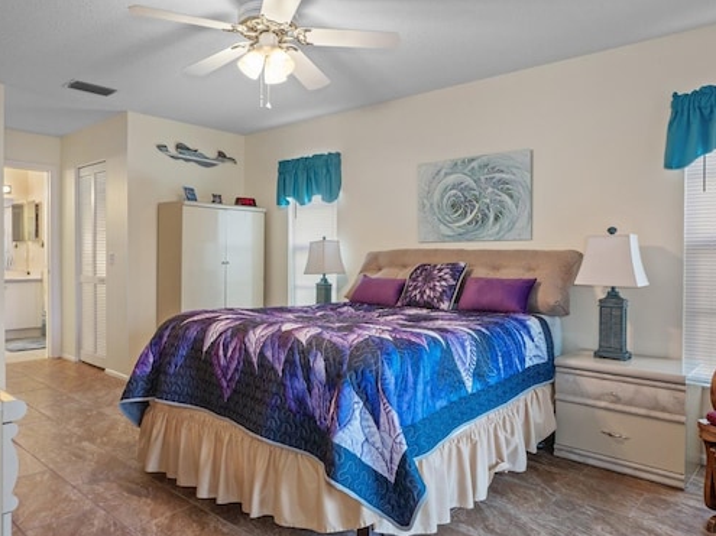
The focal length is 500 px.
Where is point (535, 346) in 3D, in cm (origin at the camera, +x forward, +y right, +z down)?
(289, 103, 45)

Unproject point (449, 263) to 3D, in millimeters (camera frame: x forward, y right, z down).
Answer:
(3689, 671, -31)

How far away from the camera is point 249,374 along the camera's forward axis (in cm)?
217

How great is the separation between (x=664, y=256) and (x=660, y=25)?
4.47 feet

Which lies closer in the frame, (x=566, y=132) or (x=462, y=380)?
(x=462, y=380)

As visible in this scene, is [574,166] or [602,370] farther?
[574,166]

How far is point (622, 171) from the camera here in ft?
10.6

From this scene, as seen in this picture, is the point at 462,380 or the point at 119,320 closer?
the point at 462,380

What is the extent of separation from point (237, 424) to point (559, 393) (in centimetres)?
192

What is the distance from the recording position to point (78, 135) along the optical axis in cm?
555

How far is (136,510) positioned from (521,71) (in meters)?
3.66

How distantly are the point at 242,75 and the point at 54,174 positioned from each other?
131 inches

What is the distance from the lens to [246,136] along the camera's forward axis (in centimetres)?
577

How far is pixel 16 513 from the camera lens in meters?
2.30

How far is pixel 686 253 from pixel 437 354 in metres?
1.95

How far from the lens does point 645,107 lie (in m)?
3.15

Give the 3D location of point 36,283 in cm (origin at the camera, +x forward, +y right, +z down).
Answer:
(727, -463, 23)

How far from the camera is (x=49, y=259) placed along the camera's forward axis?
229 inches

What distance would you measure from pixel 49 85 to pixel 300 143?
2205 mm

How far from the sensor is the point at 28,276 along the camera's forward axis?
725cm

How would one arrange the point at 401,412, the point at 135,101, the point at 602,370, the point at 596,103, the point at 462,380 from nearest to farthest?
the point at 401,412, the point at 462,380, the point at 602,370, the point at 596,103, the point at 135,101

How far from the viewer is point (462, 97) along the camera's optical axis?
13.1ft

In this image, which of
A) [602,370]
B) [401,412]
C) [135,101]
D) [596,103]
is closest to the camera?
[401,412]
